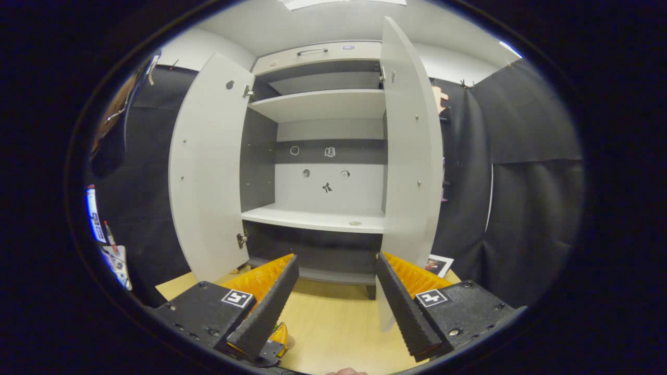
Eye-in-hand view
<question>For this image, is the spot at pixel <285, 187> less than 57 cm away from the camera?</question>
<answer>No.</answer>
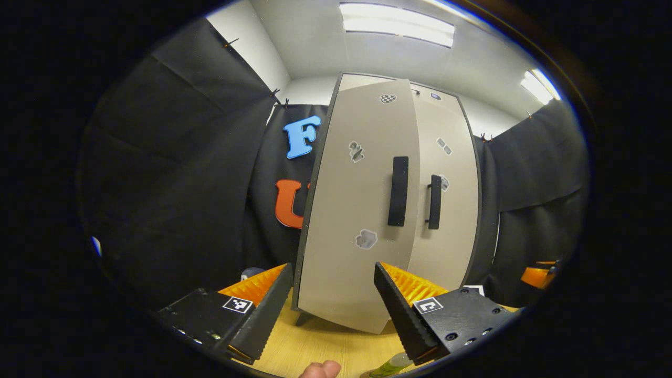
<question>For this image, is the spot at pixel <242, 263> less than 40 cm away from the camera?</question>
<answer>No.</answer>
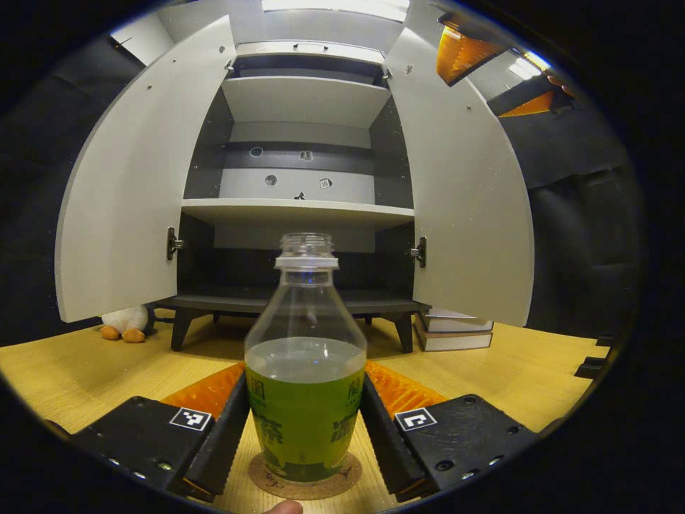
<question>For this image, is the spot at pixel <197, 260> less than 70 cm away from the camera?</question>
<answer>Yes.</answer>
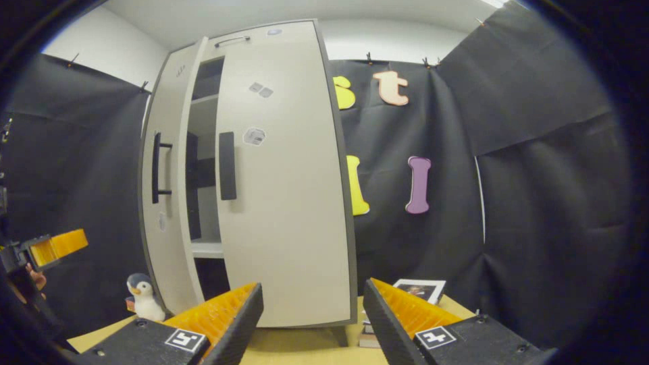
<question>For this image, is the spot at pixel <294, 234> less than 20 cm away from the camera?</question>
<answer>No.</answer>
